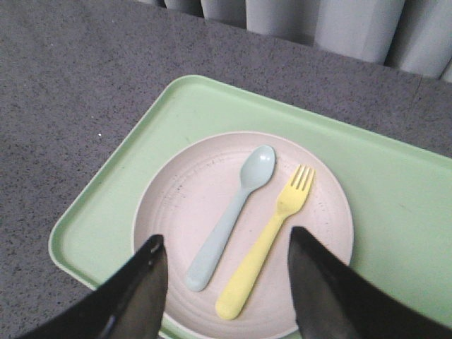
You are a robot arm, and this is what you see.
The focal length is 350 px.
The scene depth at the pale blue spoon at column 229, row 219 is 0.34 metres.
Relative to the gripper, the fork at column 265, row 244 is on the right.
The fingertips would draw level with the fork at column 265, row 244 after a forward move of 0.18 metres.
